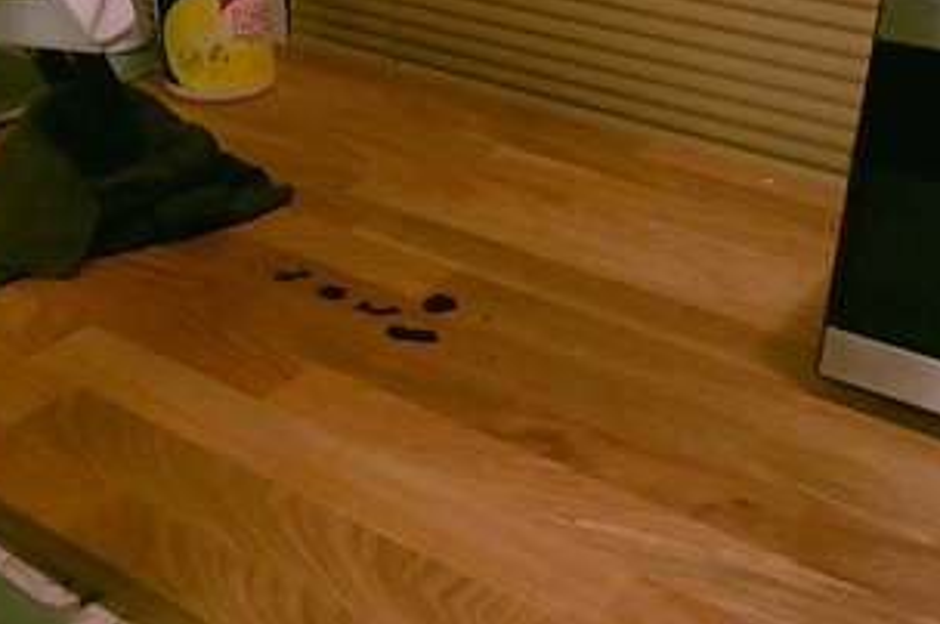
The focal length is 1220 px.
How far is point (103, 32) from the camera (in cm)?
78.0
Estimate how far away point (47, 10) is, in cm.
79.5
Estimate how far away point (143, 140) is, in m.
0.894
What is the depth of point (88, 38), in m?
0.778
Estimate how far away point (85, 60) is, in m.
0.835
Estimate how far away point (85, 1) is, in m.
0.769
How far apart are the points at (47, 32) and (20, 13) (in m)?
0.031
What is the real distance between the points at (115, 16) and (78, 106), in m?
0.140
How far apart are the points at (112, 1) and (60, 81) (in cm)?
13.4
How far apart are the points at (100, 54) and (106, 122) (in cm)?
5.0
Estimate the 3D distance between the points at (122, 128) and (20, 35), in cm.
9.2
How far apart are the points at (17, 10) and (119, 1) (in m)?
0.096
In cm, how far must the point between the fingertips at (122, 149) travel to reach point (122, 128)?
4.0
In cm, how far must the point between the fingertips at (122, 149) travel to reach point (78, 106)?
4.3
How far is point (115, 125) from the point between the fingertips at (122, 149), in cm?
4.4
